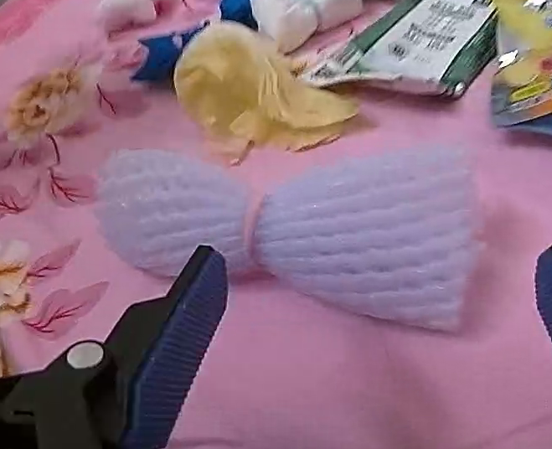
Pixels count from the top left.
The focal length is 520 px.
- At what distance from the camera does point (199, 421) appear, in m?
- 0.174 meters
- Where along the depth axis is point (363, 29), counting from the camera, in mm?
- 344 millimeters
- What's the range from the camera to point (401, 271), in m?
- 0.170 meters
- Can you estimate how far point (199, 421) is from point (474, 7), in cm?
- 30.5 centimeters
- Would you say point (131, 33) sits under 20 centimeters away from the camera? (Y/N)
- N
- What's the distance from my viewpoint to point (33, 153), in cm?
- 31.7 centimeters
